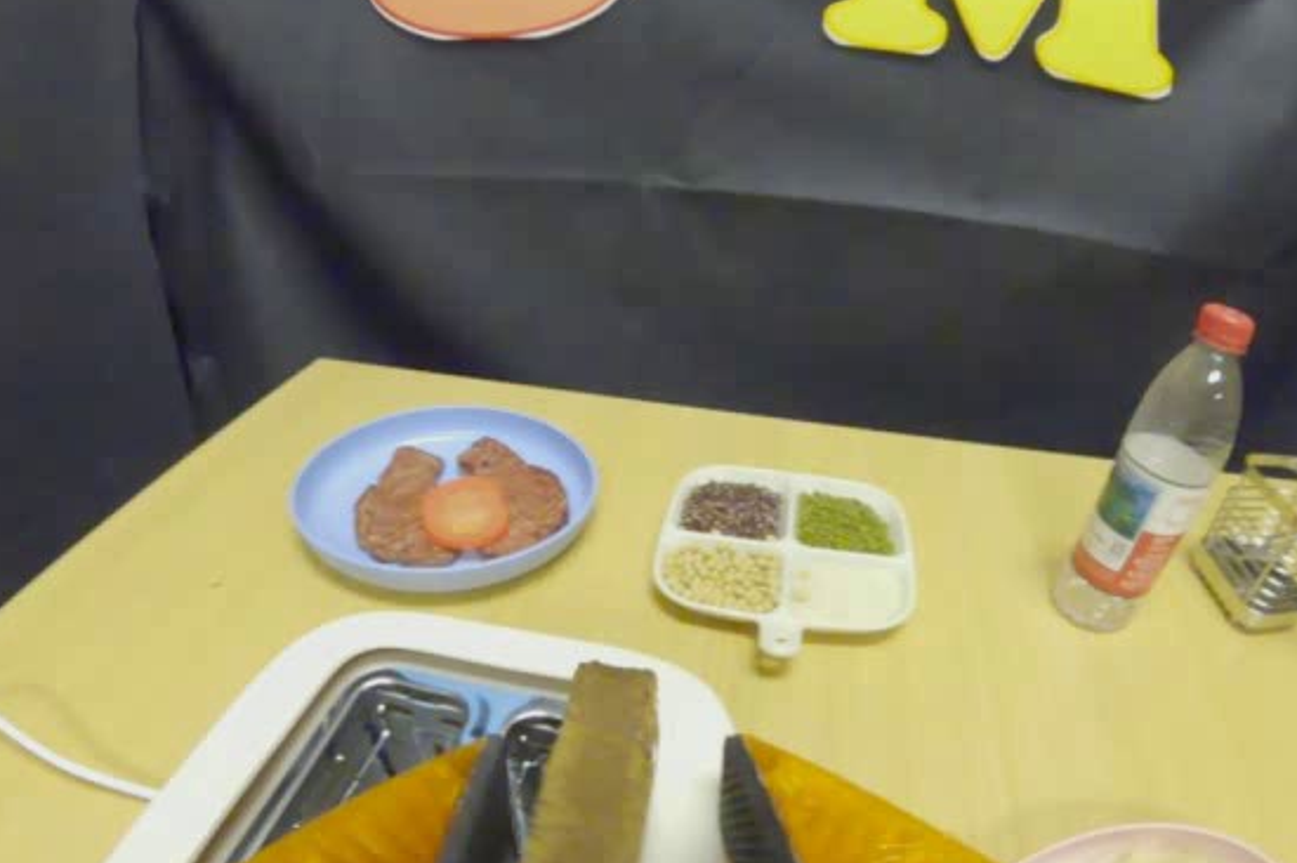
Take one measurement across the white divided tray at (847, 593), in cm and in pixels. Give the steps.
Physical size ≈ 16.2 cm
Opposite edges: (655, 546), (917, 584)
Apparent size = √((917 − 655)² + (584 − 546)²) = 265 px
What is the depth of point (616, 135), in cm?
66.1
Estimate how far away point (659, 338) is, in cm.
73.9
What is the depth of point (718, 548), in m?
0.45
